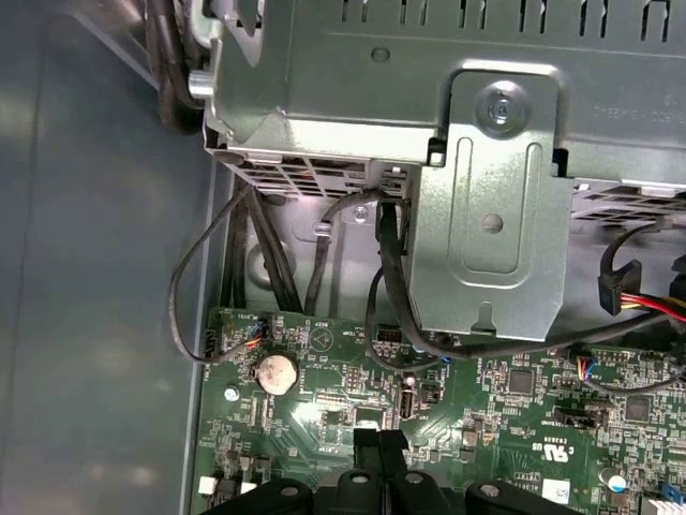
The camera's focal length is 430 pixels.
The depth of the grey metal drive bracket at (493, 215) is 134 millimetres.
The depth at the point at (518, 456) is 212 millimetres.
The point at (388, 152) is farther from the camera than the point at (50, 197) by 30 millimetres.
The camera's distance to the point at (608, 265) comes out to 186 millimetres.
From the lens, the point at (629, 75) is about 133 millimetres away.
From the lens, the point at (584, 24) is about 133 millimetres away.
